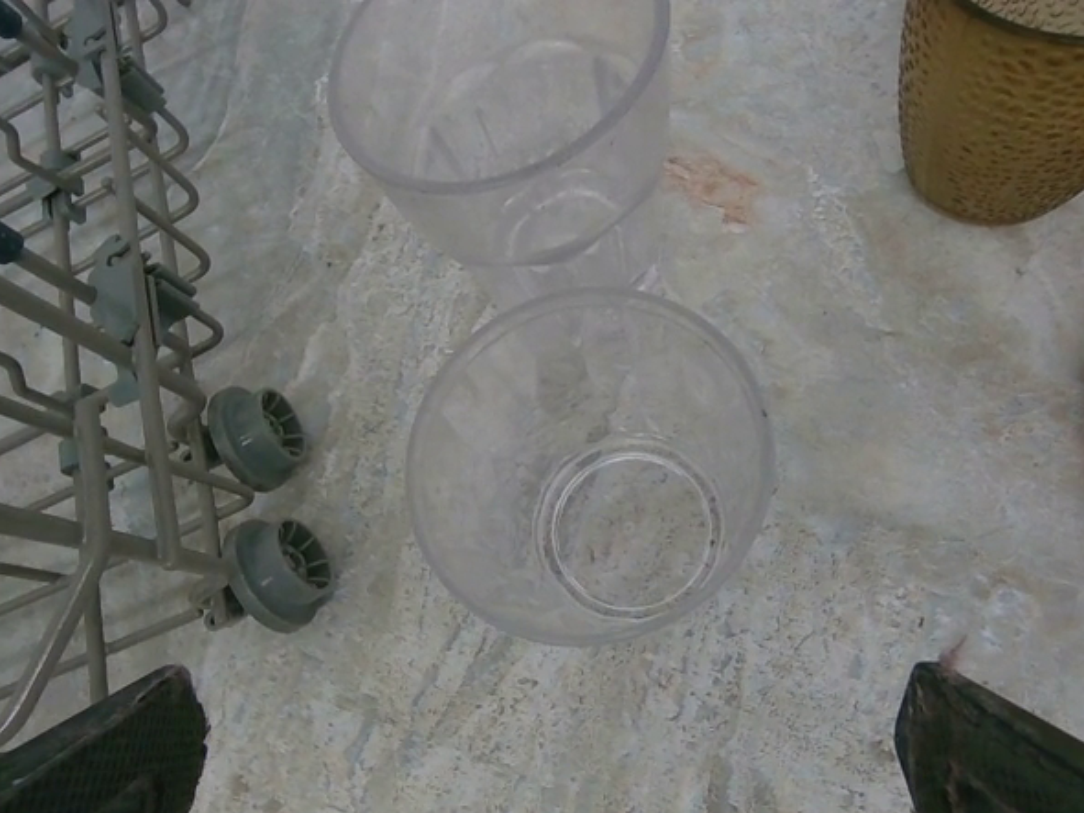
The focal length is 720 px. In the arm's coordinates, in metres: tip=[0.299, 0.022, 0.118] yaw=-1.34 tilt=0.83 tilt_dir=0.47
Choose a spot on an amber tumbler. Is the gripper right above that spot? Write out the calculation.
Amber tumbler: at (1006, 92)
Going straight down, the gripper lands at: (650, 701)
Error right in the picture ≈ 0.094 m
Error up in the picture ≈ 0.127 m
Picture right, in the arm's axes = (cos(yaw), sin(yaw)) = (cos(-1.34), sin(-1.34)) = (0.229, -0.973)
Picture up, in the arm's axes = (-sin(yaw), cos(yaw)) = (0.973, 0.229)
Move = error right * picture right + error up * picture up = 0.094 * (0.229, -0.973) + 0.127 * (0.973, 0.229) = (0.145, -0.062) m
Target = tip + move = (0.299, 0.022) + (0.145, -0.062) = (0.444, -0.040) m
Distance to move = sqrt(0.145^2 + (-0.062)^2) = 0.158 m
Lined up (within 0.02 m)? 0.158 >= 0.02, so no
